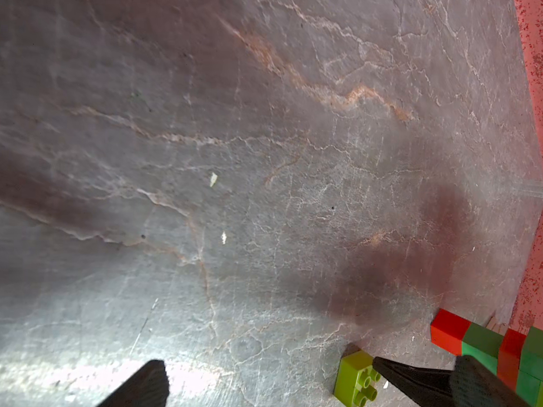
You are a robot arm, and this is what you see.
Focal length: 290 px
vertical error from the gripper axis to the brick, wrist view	Down by 13.6 cm.
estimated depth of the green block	29.2 cm.
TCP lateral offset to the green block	Right by 21.9 cm.
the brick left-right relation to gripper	Right.
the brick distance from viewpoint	23.7 cm.
